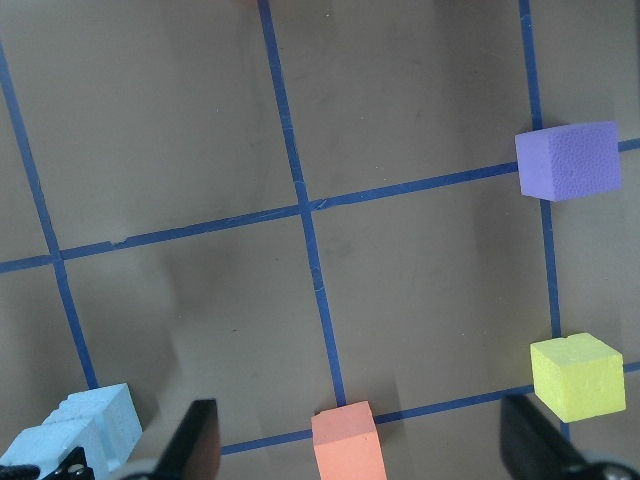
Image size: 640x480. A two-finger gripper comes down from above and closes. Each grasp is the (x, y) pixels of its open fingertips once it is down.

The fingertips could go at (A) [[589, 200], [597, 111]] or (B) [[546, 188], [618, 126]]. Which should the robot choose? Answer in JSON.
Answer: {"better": "A", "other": "finger_hits_object"}

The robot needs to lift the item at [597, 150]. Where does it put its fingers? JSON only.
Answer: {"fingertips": [[567, 116], [569, 202]]}

